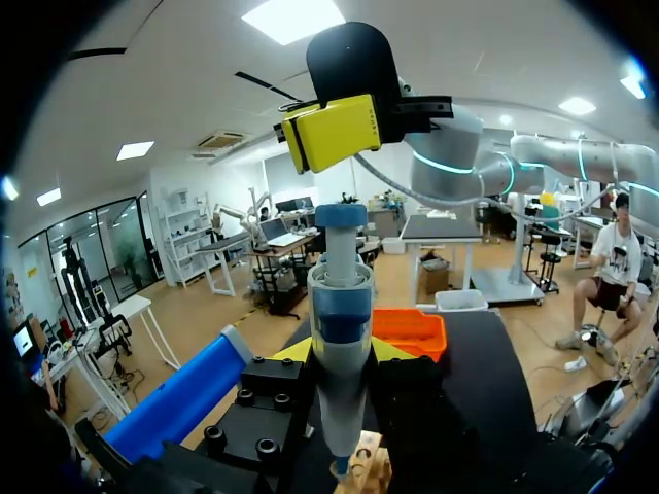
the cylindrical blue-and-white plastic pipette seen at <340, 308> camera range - 9 centimeters
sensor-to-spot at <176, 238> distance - 347 centimeters
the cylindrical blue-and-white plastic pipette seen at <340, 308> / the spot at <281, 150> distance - 598 centimeters
